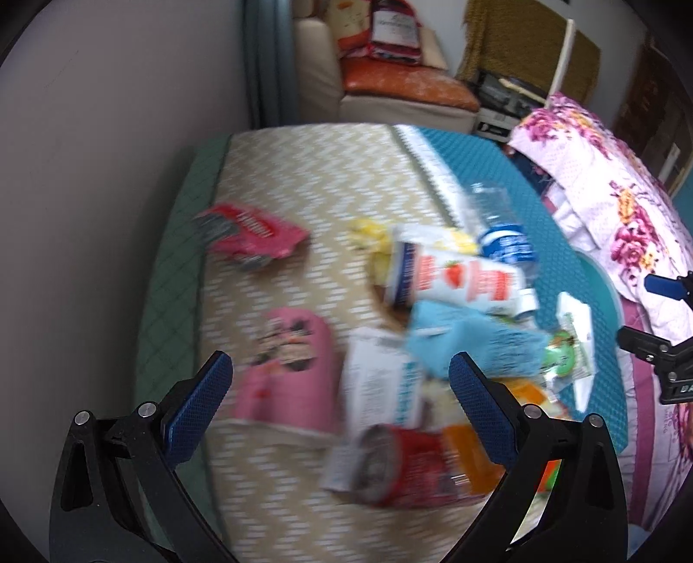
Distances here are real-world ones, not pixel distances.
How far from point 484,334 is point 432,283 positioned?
5.7cm

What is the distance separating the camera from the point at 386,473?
0.111 meters

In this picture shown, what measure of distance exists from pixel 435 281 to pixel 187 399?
174 mm

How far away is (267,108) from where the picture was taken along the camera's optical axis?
87.0 centimetres

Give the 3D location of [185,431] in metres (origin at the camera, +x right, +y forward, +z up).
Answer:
(-0.048, 0.063, -0.047)

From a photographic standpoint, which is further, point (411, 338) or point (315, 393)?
point (411, 338)

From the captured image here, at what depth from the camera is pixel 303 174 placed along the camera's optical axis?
0.339 meters

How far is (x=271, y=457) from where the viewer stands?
6.71 inches

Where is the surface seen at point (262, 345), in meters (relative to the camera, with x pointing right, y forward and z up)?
(-0.049, 0.163, -0.041)

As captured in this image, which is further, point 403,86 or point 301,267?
point 403,86

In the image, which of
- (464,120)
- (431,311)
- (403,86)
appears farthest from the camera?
(464,120)

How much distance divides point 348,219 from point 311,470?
0.255 m

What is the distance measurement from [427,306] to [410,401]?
7.3 centimetres

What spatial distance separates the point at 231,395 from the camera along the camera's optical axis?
194 millimetres

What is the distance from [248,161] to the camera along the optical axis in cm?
35.6

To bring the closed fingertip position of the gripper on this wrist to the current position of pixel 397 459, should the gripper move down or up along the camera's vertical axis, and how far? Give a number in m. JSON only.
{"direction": "down", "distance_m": 0.057}

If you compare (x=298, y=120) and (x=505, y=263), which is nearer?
(x=505, y=263)

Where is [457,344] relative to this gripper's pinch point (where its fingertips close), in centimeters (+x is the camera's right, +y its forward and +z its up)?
(7.0, 1.2, -0.2)

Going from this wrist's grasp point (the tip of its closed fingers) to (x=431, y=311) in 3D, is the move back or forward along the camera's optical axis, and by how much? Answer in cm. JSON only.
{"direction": "forward", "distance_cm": 4.2}

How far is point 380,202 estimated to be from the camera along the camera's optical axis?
1.041 feet

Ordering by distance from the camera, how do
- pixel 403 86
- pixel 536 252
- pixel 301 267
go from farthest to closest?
pixel 403 86 → pixel 536 252 → pixel 301 267

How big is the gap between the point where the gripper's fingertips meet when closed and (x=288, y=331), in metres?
0.050

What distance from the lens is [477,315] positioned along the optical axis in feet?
0.613

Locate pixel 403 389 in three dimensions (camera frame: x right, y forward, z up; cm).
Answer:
(4.8, 18.5, -8.1)

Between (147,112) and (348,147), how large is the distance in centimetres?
33.6

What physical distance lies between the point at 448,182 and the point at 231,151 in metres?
0.345

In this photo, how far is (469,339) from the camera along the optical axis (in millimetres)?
144
